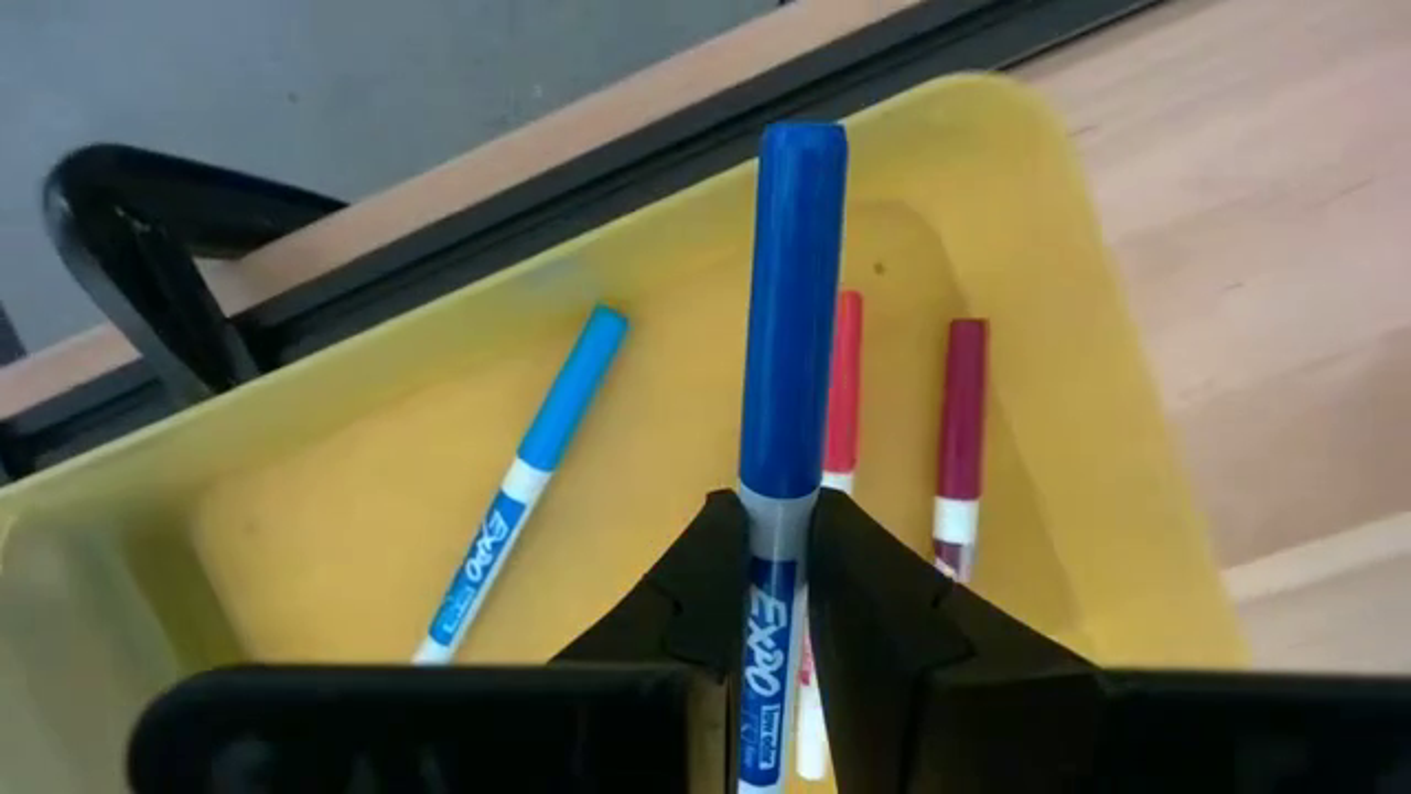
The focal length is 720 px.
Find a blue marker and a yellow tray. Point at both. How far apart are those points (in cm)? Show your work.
Blue marker: at (805, 146), depth ~ 8.4 cm
Yellow tray: at (252, 537), depth ~ 20.7 cm
Gap in the image plane ~ 16.1 cm
Depth gap = 20.7 - 8.4 = 12.3 cm
Total distance = sqrt(gap in the image plane**2 + depth gap**2) = sqrt(16.1**2 + 12.3**2) = 20.3 cm
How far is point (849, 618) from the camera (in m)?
0.08
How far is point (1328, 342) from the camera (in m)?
0.19
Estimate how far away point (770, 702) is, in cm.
9.2
